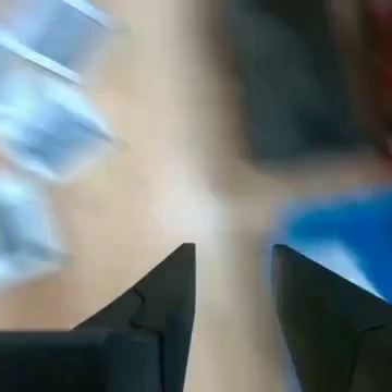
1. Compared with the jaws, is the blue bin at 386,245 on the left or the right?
Going by the photo, right.
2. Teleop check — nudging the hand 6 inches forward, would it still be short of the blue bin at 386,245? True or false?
False
